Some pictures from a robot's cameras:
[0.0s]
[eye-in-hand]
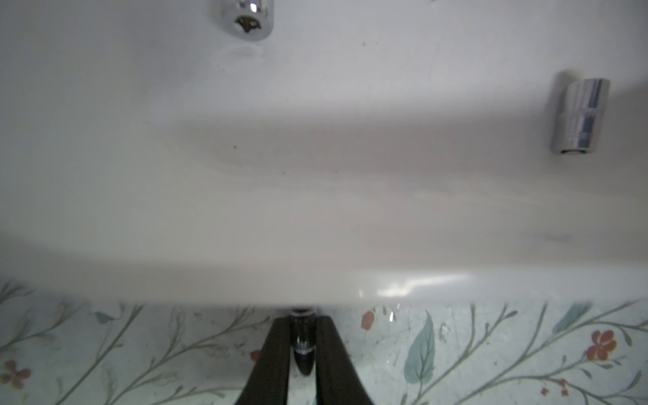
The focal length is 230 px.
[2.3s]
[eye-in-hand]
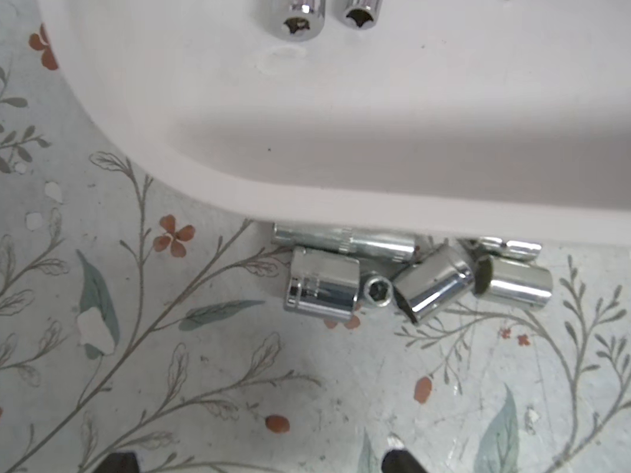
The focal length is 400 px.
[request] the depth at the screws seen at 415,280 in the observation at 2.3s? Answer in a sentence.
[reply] Looking through the camera, the screws seen at 415,280 in the observation at 2.3s is about 135 mm away.
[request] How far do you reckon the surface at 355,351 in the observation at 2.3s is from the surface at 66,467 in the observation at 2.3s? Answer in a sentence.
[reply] The direct distance between the surface at 355,351 in the observation at 2.3s and the surface at 66,467 in the observation at 2.3s works out to 104 mm.
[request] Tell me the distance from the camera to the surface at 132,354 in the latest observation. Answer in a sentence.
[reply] As far as I can tell, the surface at 132,354 in the latest observation is 128 mm from the camera.
